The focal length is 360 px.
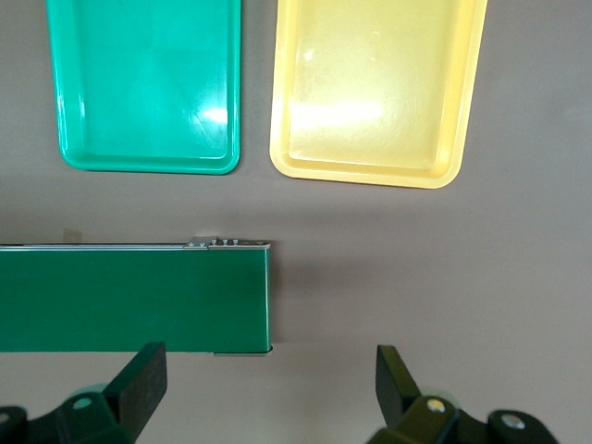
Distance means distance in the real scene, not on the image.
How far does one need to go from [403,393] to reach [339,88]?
459 millimetres

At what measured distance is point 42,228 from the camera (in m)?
0.54

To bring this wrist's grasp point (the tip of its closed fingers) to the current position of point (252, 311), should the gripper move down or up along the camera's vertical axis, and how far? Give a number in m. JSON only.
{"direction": "down", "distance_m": 0.061}

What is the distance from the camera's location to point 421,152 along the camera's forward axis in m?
0.52

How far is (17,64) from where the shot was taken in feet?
1.64

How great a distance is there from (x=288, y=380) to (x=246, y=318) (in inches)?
6.39

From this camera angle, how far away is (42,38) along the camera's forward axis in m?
0.49

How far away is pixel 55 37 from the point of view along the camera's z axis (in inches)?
18.66

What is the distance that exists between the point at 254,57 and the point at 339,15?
12.9 cm

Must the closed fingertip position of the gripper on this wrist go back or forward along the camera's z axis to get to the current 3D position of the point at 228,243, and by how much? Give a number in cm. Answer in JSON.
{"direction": "forward", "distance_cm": 33.0}

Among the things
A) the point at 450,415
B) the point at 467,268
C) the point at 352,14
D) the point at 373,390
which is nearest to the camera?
the point at 450,415

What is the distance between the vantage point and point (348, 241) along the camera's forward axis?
1.773ft

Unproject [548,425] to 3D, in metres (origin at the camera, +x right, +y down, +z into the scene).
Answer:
(0.418, 0.339, 0.594)

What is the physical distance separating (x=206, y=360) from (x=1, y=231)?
0.37m

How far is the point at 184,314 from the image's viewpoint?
49.1cm

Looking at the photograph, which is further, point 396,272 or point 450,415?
point 396,272

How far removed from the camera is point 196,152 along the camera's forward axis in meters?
0.52

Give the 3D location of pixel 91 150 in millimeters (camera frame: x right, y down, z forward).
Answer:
(-303, -107, 519)

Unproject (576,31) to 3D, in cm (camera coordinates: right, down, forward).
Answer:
(37.8, -26.1, 48.4)

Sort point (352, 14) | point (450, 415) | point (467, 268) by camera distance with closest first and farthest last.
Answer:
point (450, 415), point (352, 14), point (467, 268)

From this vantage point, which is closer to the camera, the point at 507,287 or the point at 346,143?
the point at 346,143

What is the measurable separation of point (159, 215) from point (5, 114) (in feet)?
0.85

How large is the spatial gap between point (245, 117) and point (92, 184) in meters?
0.25

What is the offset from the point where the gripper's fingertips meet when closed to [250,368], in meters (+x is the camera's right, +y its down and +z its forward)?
(-0.068, 0.176, 0.416)

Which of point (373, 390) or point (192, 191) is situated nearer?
point (192, 191)

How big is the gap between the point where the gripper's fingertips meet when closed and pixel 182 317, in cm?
36.7

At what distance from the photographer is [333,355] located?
574 mm
